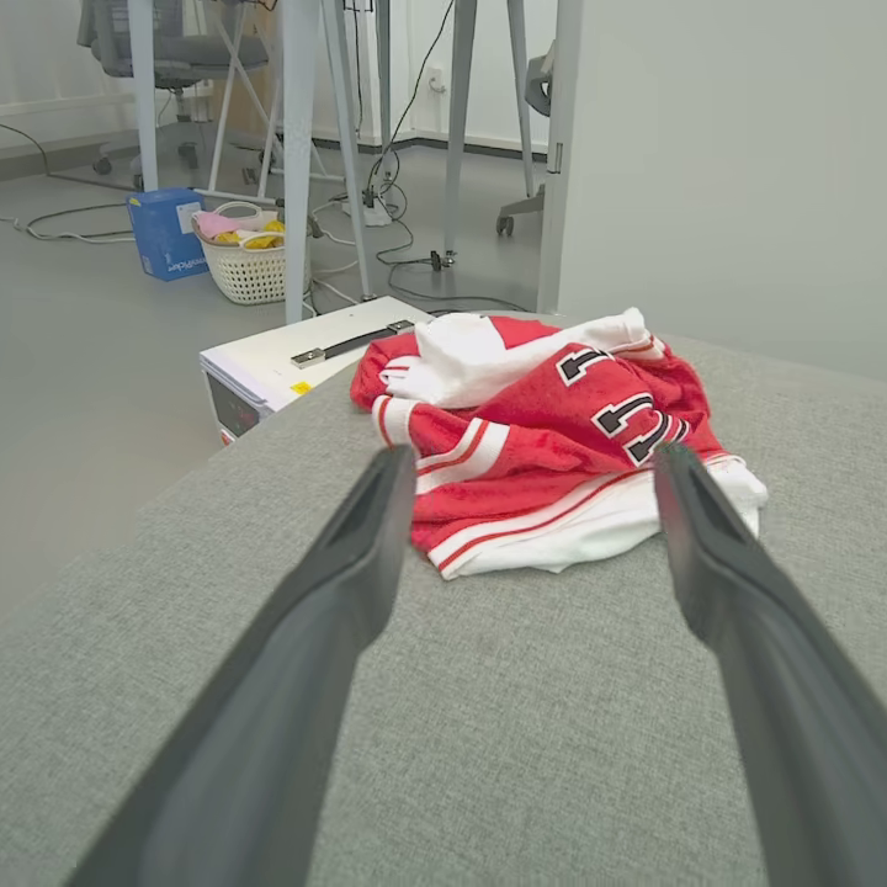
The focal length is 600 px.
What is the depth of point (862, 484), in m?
0.32
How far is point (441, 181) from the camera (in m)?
2.50
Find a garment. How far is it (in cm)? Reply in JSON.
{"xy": [535, 408], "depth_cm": 28.8}
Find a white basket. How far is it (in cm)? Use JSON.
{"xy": [244, 269], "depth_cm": 133.7}
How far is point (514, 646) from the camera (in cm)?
23.9
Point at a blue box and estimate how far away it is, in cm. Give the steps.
Position in the image: (162, 207)
Opposite edges: (162, 189), (177, 277)
Apparent span = sqrt((177 - 162)**2 + (277 - 189)**2) = 89 px
Actual span ~ 20.9 cm
Distance = focal length * actual span / apparent span = 600 * 20.9 / 89 = 140.9 cm
